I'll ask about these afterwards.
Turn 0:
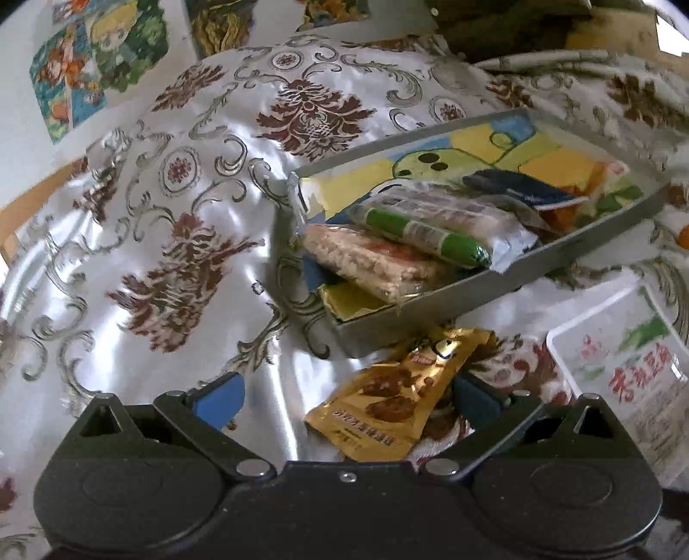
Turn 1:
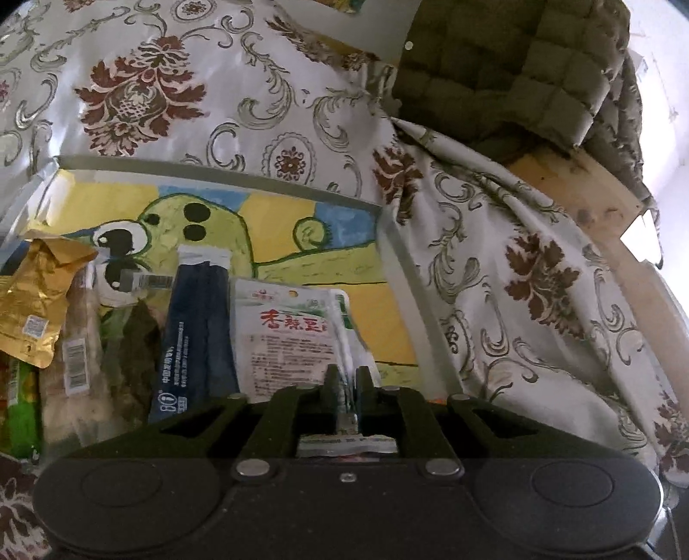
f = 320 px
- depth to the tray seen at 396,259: 307 mm
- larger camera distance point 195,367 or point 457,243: point 457,243
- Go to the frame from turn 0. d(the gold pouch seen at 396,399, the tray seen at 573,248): 164 mm
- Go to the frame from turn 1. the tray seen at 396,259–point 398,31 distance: 794 mm
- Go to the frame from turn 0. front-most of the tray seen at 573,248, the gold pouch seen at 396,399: the gold pouch
